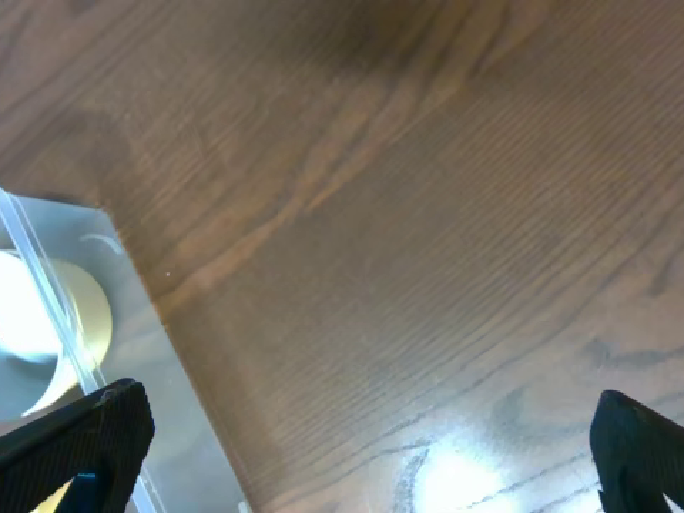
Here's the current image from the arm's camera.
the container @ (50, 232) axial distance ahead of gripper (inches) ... 8.6
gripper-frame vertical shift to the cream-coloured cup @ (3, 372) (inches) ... down by 6.2
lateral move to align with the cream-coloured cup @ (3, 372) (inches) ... left by 11.0
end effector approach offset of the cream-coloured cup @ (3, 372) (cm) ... 20.8
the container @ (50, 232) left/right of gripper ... left
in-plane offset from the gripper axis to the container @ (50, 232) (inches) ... left by 8.5, down by 1.8
